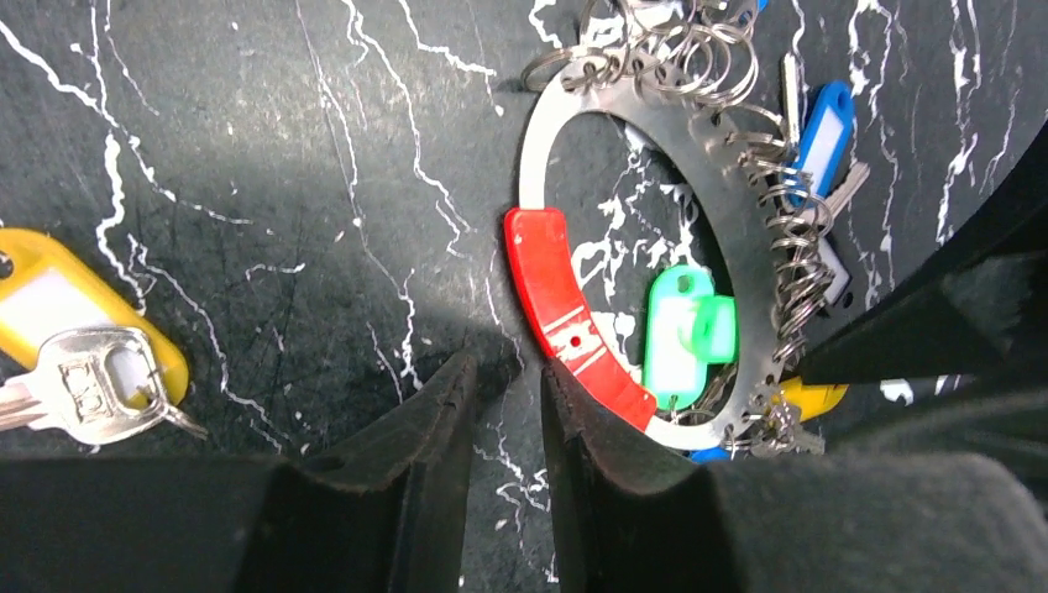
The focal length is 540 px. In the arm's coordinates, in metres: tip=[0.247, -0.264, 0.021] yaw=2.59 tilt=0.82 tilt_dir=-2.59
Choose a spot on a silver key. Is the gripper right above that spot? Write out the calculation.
Silver key: pixel (63, 395)
Going straight down, the gripper lands at: (497, 359)
Error right in the image ≈ -0.099 m
Error up in the image ≈ 0.005 m (as if seen from straight overhead; perspective puts the point's pixel below the landing spot)
Image right, in the arm's axes = (cos(yaw), sin(yaw)) = (cos(2.59), sin(2.59)) = (-0.852, 0.524)
Image up, in the arm's axes = (-sin(yaw), cos(yaw)) = (-0.524, -0.852)
Move = error right × image right + error up × image up = -0.099 × (-0.852, 0.524) + 0.005 × (-0.524, -0.852) = (0.082, -0.056) m
Target = tip + move = (0.247, -0.264) + (0.082, -0.056) = (0.329, -0.320) m
Length of the move = √(0.082² + (-0.056)²) = 0.099 m
Lined up (within 0.02 m)? 0.099 ≥ 0.02, so no
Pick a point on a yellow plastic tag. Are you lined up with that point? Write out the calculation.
Yellow plastic tag: pixel (56, 299)
Going straight down, the gripper lands at: (497, 359)
Error right in the image ≈ -0.098 m
Error up in the image ≈ 0.024 m
Image right, in the arm's axes = (cos(yaw), sin(yaw)) = (cos(2.59), sin(2.59)) = (-0.852, 0.524)
Image up, in the arm's axes = (-sin(yaw), cos(yaw)) = (-0.524, -0.852)
Move = error right × image right + error up × image up = -0.098 × (-0.852, 0.524) + 0.024 × (-0.524, -0.852) = (0.071, -0.072) m
Target = tip + move = (0.247, -0.264) + (0.071, -0.072) = (0.318, -0.336) m
Length of the move = √(0.071² + (-0.072)²) = 0.101 m
Lined up (within 0.02 m)? 0.101 ≥ 0.02, so no
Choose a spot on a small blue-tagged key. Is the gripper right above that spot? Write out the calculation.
Small blue-tagged key: pixel (827, 130)
Going straight down, the gripper lands at: (497, 359)
Error right in the image ≈ 0.124 m
Error up in the image ≈ 0.072 m
Image right, in the arm's axes = (cos(yaw), sin(yaw)) = (cos(2.59), sin(2.59)) = (-0.852, 0.524)
Image up, in the arm's axes = (-sin(yaw), cos(yaw)) = (-0.524, -0.852)
Move = error right × image right + error up × image up = 0.124 × (-0.852, 0.524) + 0.072 × (-0.524, -0.852) = (-0.143, 0.004) m
Target = tip + move = (0.247, -0.264) + (-0.143, 0.004) = (0.104, -0.260) m
Length of the move = √((-0.143)² + 0.004²) = 0.143 m
Lined up (within 0.02 m)? 0.143 ≥ 0.02, so no
